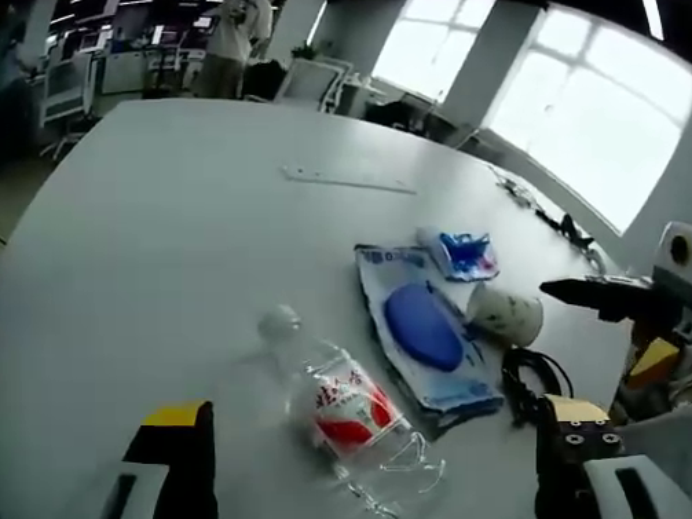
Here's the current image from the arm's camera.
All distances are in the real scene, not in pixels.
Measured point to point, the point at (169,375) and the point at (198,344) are 3.6 cm apart.
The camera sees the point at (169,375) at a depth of 17.3 cm.
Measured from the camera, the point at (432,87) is 298.9 cm away.
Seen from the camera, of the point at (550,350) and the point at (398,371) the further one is the point at (550,350).
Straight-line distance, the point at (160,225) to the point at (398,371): 29.8 cm.
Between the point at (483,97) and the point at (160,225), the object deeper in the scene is the point at (483,97).
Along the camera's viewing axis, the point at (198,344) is 20.2 cm out.
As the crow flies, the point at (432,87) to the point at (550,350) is 354.1 cm.
